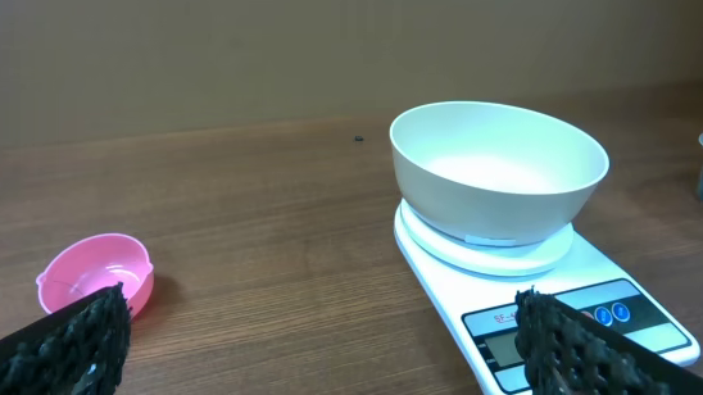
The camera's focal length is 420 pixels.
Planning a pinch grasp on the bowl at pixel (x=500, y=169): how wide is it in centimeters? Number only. 13.9
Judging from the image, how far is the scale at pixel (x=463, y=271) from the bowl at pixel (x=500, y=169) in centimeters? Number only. 13.5
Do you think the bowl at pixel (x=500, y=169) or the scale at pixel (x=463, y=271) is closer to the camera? scale
